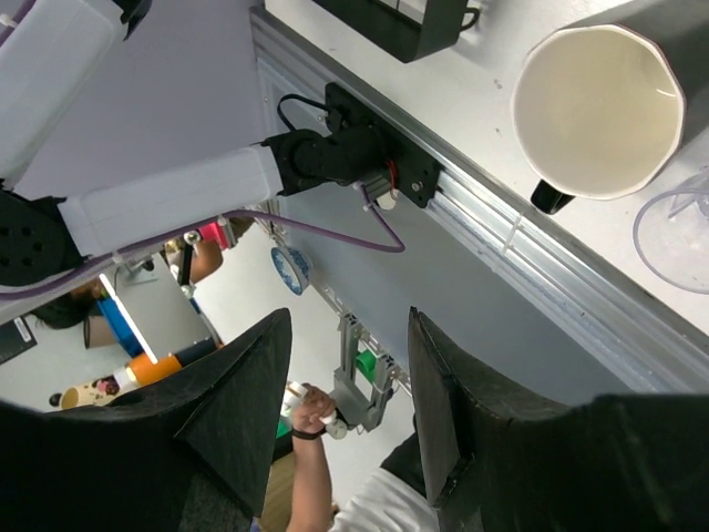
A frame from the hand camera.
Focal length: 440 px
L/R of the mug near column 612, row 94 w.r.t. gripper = right
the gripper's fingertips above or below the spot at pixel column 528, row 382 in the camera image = above
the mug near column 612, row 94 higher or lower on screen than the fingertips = higher
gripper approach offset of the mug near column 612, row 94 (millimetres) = 152
